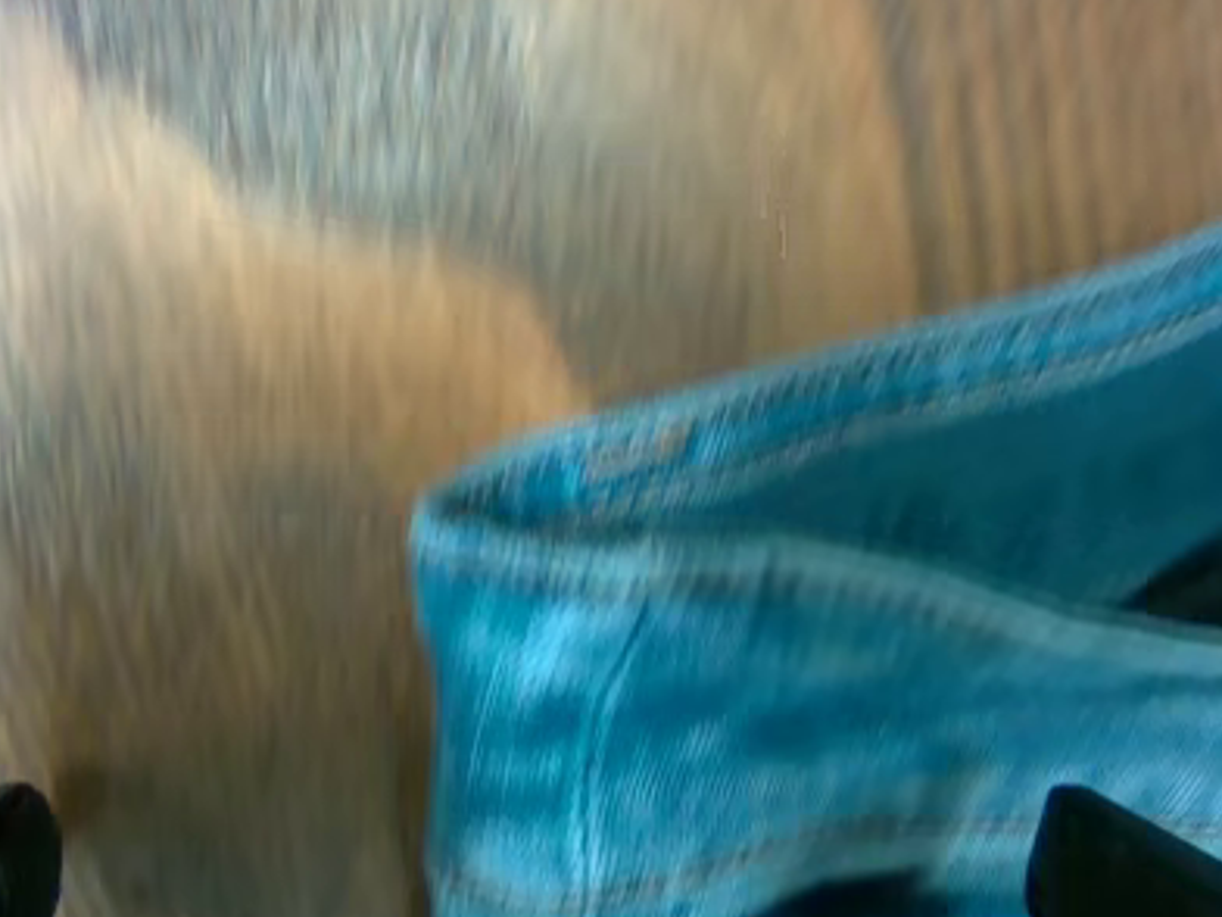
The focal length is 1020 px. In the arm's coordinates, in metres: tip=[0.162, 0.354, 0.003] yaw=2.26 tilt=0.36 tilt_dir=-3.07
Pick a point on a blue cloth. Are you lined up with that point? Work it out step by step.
Blue cloth: at (1098, 538)
Going straight down, the gripper lands at: (523, 794)
Gap right in the picture ≈ 0.068 m
Gap up in the picture ≈ 0.024 m
Picture right, in the arm's axes = (cos(yaw), sin(yaw)) = (cos(2.26), sin(2.26)) = (-0.636, 0.772)
Picture up, in the arm's axes = (-sin(yaw), cos(yaw)) = (-0.772, -0.636)
Move = gap right × picture right + gap up × picture up = 0.068 × (-0.636, 0.772) + 0.024 × (-0.772, -0.636) = (-0.062, 0.037) m
Goal = tip + move = (0.162, 0.354) + (-0.062, 0.037) = (0.100, 0.391) m
Length of the move = √((-0.062)² + 0.037²) = 0.072 m
Lined up (within 0.02 m)? 0.072 ≥ 0.02, so no
